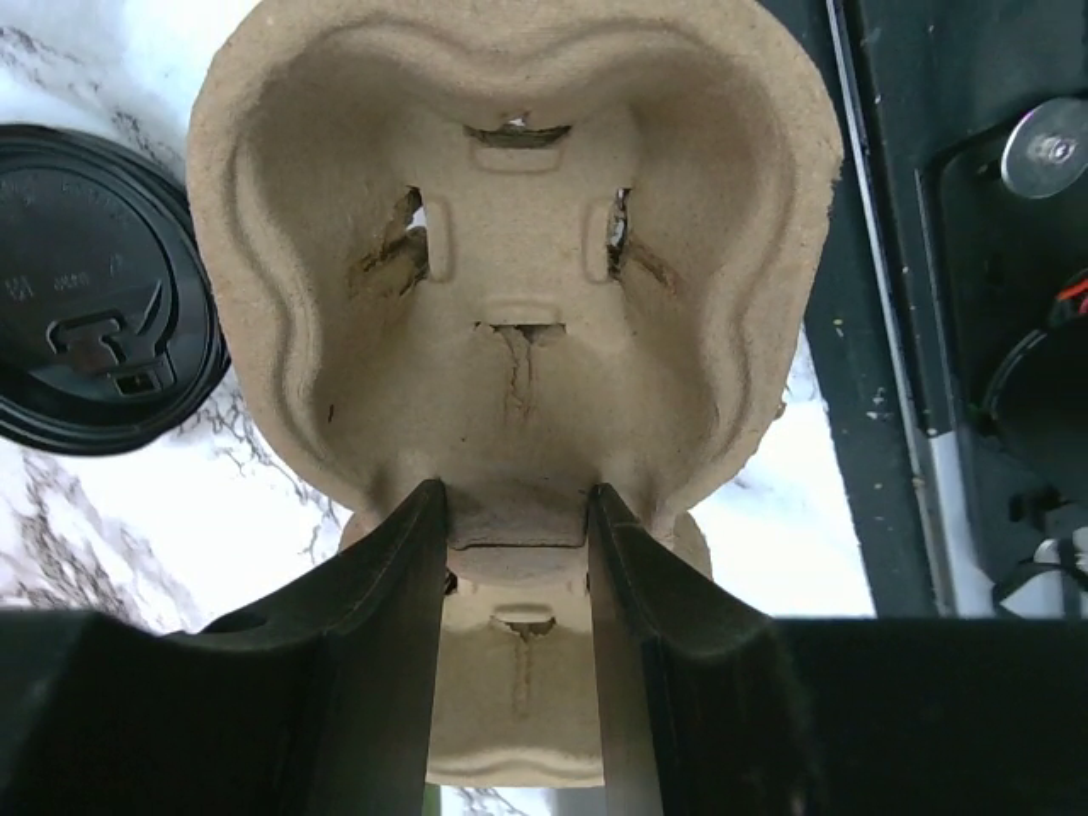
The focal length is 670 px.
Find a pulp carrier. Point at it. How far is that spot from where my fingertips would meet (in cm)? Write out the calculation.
Where the fingertips would meet: pixel (519, 500), depth ≈ 14.9 cm
Pulp carrier: pixel (510, 255), depth ≈ 15.6 cm
Forward = object depth − fingertip depth = 15.6 − 14.9 = 0.7 cm
Right of the fingertips ≈ -0.2 cm
Down from the fingertips ≈ -5.6 cm
Total distance = √(forward² + right² + down²) = √(0.7² + (-0.2)² + (-5.6)²) = 5.6 cm
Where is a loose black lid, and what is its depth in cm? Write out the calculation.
Position in the image: (94, 300)
Edges: (114, 143), (114, 454)
Size in pixels = 454 − 143 = 311 px
Actual size ≈ 9.3 cm
Depth = focal length × actual size ÷ size in pixels = 670 × 9.3 ÷ 311 = 20.0 cm
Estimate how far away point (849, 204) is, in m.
0.232
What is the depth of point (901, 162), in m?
0.215
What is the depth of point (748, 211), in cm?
11.4
